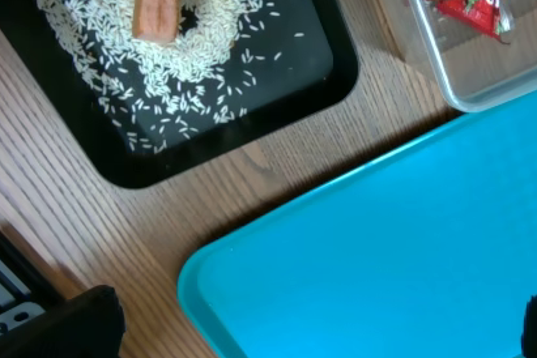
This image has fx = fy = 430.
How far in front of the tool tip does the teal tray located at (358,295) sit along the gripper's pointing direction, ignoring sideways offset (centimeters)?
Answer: 22.4 centimeters
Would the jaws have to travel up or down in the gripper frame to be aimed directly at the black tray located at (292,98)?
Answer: down
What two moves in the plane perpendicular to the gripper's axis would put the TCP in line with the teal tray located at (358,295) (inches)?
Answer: 1.2 inches right, then 8.3 inches down
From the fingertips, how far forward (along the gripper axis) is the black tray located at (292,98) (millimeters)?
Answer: 232 millimeters
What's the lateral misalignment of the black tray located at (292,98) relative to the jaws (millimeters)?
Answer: 24 millimeters left
